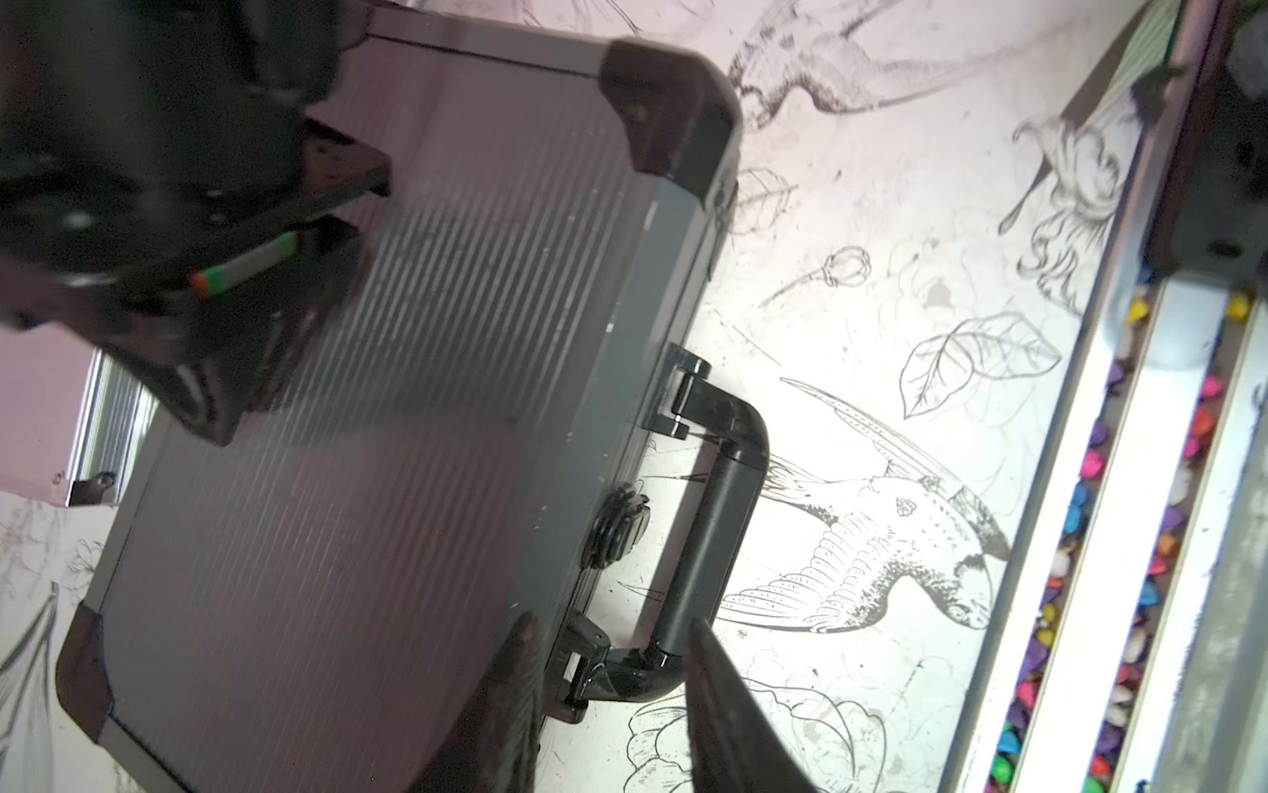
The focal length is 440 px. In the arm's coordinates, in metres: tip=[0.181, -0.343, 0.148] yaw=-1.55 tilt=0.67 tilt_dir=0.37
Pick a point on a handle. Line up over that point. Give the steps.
Handle: pixel (714, 522)
Where the gripper would land: (683, 536)
Gap right in the picture ~ 0.016 m
Gap up in the picture ~ 0.010 m
Picture right, in the arm's axes = (cos(yaw), sin(yaw)) = (cos(-1.55), sin(-1.55)) = (0.021, -1.000)
Picture up, in the arm's axes = (-sin(yaw), cos(yaw)) = (1.000, 0.021)
Move = gap right * picture right + gap up * picture up = 0.016 * (0.021, -1.000) + 0.010 * (1.000, 0.021) = (0.010, -0.016) m
New position = tip + move = (0.181, -0.343) + (0.010, -0.016) = (0.191, -0.359) m
Distance to move = sqrt(0.010**2 + (-0.016)**2) = 0.019 m
Lined up before the move (within 0.02 m)? 0.019 < 0.02, so yes
